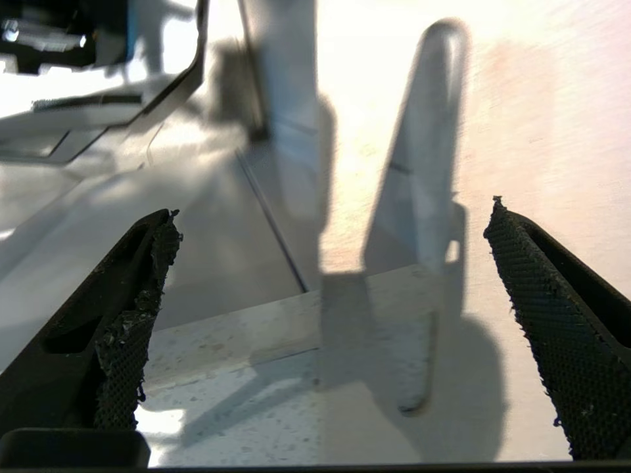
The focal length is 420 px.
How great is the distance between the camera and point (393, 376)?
167 millimetres

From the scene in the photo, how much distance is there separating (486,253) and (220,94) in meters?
0.781

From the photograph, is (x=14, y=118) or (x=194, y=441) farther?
(x=14, y=118)

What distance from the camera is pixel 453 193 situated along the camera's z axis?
0.473 ft

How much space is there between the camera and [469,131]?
0.137m

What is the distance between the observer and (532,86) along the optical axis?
0.136m

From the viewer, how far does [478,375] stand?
17.4cm

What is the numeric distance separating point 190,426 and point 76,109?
1.995 ft

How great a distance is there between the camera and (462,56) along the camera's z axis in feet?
0.423

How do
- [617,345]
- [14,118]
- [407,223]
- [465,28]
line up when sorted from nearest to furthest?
[617,345] → [465,28] → [407,223] → [14,118]

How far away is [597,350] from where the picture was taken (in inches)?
2.85

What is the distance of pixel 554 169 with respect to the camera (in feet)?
0.487

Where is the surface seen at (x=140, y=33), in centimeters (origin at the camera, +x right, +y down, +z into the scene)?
(-25.5, -29.7, 60.1)

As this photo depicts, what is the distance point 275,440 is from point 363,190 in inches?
4.14

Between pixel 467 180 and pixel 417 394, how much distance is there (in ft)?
0.288

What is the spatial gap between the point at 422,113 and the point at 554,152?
1.96 inches

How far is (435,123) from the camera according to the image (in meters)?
0.135

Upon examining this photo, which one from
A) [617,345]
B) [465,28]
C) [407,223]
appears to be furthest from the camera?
[407,223]

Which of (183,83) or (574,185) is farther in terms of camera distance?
(183,83)

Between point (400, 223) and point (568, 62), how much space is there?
7.3 cm

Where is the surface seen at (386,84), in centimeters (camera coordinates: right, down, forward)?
(2.1, -4.5, 12.7)

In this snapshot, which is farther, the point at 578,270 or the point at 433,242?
the point at 433,242

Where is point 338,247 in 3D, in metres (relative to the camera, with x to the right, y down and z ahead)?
(0.008, 0.004, 0.142)
